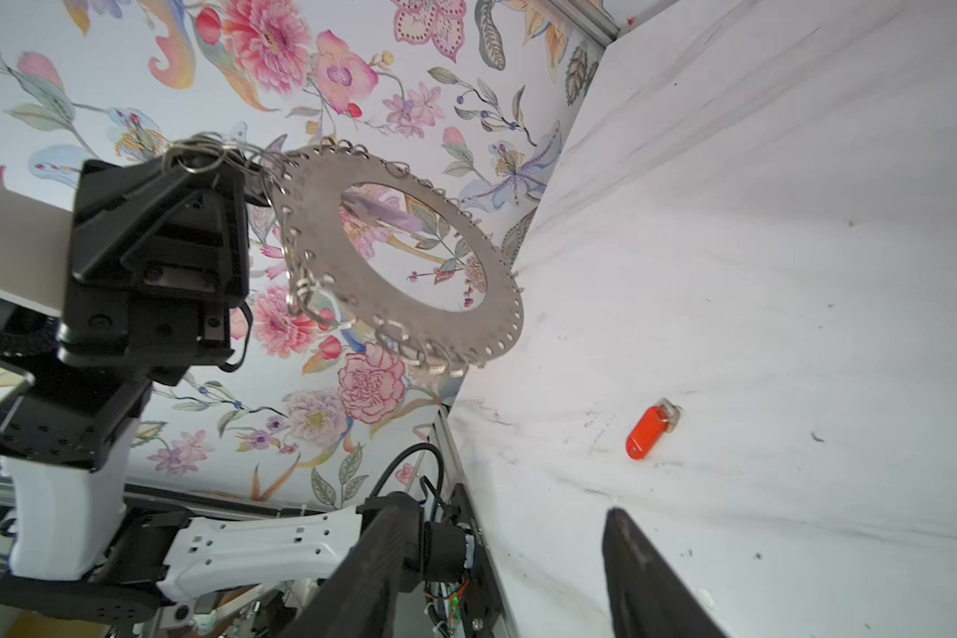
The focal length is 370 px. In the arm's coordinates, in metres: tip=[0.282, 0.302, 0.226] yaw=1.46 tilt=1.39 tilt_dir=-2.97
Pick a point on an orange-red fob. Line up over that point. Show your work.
Orange-red fob: at (658, 419)
Spot straight below the gripper: (871, 604)
Offset right in the image ≈ -0.074 m
Offset up in the image ≈ 0.125 m
Image right, in the arm's axes = (cos(yaw), sin(yaw)) = (cos(1.46), sin(1.46)) = (0.111, 0.994)
Image up, in the arm's axes = (-sin(yaw), cos(yaw)) = (-0.994, 0.111)
Move = offset right * image right + offset up * image up = -0.074 * (0.111, 0.994) + 0.125 * (-0.994, 0.111) = (-0.132, -0.060) m
Target = tip + move = (0.282, 0.302) + (-0.132, -0.060) = (0.150, 0.242) m
Length of the move = sqrt((-0.132)^2 + (-0.060)^2) = 0.145 m
Lined up to begin with (within 0.02 m)? 0.145 >= 0.02, so no
